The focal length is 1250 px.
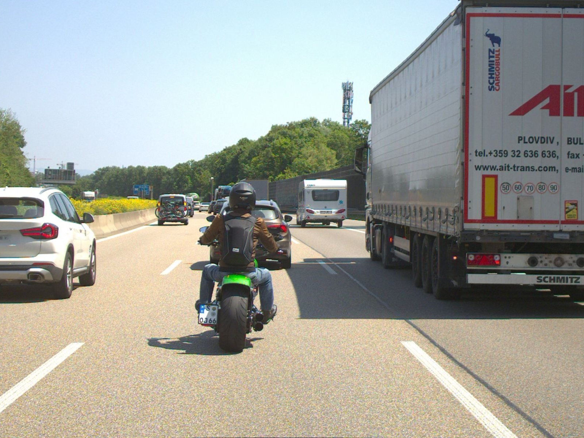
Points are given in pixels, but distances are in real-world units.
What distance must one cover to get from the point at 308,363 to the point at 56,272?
6688mm

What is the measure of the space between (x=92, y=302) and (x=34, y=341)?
198 inches

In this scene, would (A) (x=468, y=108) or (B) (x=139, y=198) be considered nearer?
(A) (x=468, y=108)

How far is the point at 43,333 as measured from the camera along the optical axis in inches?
549

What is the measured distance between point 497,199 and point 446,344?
3.18 m

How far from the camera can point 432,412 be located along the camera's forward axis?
28.9ft

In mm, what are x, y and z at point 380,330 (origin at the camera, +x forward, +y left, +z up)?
(14406, -1013, -1273)

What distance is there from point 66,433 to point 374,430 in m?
2.00

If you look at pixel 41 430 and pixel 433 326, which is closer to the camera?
pixel 41 430

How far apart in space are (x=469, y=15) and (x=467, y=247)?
10.9 feet

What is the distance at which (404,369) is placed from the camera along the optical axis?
1107cm

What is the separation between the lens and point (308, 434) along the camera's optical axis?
8.12m

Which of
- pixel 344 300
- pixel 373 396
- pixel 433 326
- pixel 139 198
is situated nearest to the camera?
pixel 373 396

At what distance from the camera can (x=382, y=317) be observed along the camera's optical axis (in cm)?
1602

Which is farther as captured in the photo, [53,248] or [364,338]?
[53,248]

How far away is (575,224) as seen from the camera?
15433 millimetres

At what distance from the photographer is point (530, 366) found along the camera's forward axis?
11.3m

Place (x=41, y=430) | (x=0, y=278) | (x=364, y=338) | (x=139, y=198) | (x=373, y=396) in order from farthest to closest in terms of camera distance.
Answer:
(x=139, y=198) > (x=0, y=278) > (x=364, y=338) > (x=373, y=396) > (x=41, y=430)

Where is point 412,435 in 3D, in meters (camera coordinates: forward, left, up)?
(8.10, -0.78, -1.39)

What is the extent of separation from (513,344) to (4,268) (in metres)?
7.44

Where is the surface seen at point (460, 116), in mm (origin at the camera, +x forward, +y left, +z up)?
(15530, -2094, 1259)

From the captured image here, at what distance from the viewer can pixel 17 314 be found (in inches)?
636

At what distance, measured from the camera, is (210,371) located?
10965 mm
